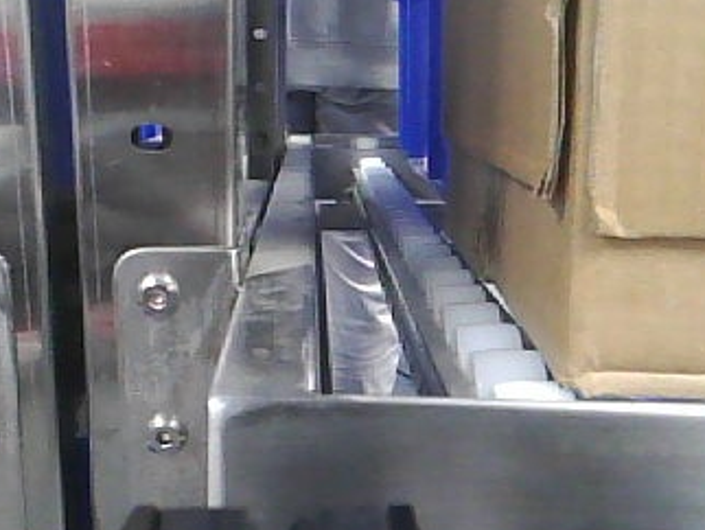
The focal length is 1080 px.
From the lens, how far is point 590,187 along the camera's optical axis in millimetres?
277

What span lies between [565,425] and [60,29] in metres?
0.187

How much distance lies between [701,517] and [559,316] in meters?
0.066

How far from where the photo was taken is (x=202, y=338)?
342mm

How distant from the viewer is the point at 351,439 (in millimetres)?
223

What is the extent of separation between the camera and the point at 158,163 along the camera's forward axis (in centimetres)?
32.6

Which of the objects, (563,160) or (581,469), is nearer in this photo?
(581,469)

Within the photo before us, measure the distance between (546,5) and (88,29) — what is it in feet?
0.424

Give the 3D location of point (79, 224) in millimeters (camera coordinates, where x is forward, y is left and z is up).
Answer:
(332, 85, 13)

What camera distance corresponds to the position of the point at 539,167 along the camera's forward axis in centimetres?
31.3

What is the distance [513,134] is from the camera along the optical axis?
339 millimetres

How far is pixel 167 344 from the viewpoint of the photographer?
343 millimetres

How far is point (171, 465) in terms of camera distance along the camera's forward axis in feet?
1.165

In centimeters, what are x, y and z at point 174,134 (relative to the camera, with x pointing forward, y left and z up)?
(32.4, 5.4, 3.9)

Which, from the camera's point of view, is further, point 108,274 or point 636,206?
point 108,274

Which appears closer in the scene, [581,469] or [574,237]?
[581,469]

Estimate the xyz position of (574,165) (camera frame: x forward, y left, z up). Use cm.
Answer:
(28.3, -5.6, 2.5)

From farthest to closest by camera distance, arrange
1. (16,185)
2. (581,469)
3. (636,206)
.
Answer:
(16,185), (636,206), (581,469)

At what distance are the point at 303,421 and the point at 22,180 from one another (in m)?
0.144

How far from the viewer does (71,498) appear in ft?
1.171

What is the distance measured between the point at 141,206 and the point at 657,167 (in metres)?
0.151

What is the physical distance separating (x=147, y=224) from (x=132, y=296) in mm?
24

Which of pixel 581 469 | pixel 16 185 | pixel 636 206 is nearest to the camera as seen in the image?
pixel 581 469
